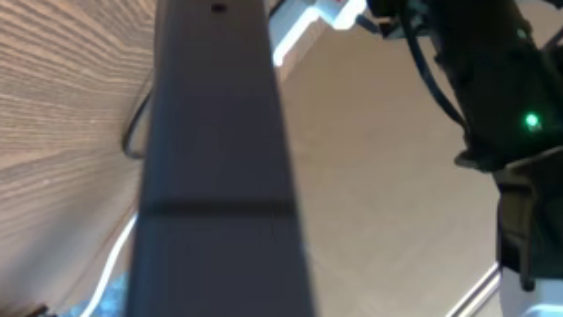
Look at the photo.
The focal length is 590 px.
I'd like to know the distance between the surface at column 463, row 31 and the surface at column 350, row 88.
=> roughly 55.1 centimeters
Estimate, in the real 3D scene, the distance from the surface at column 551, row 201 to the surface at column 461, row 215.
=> roughly 58.2 centimeters
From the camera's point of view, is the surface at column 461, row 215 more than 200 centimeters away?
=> no
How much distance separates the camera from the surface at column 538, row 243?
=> roughly 37.6 centimeters
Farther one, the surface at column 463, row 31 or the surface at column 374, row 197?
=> the surface at column 374, row 197
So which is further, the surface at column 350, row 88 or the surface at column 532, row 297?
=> the surface at column 350, row 88
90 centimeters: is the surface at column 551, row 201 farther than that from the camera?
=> no
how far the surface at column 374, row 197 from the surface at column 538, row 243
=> roughly 57.3 centimeters
